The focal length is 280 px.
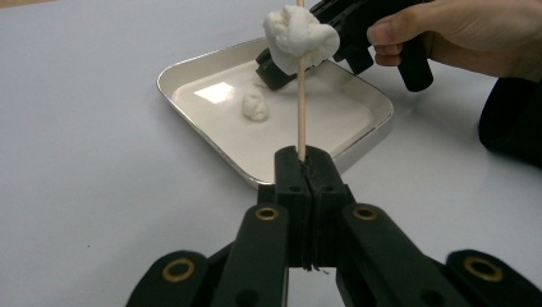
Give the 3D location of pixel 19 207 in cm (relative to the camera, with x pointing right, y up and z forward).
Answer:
(-13.7, -3.0, 15.0)

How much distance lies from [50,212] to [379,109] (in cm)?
24.0

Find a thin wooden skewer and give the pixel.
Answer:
(302,109)

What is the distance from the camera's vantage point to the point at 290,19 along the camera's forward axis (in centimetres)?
11.5

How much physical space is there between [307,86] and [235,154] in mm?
109

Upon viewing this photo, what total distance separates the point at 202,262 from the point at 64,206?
13.9 cm

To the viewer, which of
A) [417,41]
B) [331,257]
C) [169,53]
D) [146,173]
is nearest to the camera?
[331,257]

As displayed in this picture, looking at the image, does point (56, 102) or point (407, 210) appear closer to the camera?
point (407, 210)

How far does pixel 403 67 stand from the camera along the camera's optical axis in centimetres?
23.9

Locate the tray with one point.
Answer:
(214,136)

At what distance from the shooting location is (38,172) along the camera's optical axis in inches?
6.58

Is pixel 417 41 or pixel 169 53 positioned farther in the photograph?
pixel 169 53

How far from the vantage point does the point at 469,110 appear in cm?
26.7

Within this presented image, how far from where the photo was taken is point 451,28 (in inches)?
7.22

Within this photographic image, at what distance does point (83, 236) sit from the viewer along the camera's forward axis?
14.4 centimetres

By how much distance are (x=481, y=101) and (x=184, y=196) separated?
30.1 centimetres

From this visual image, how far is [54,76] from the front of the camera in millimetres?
230

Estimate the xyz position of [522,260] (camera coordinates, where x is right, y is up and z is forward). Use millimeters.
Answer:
(149, -63, 164)

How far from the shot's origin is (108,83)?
0.761 ft
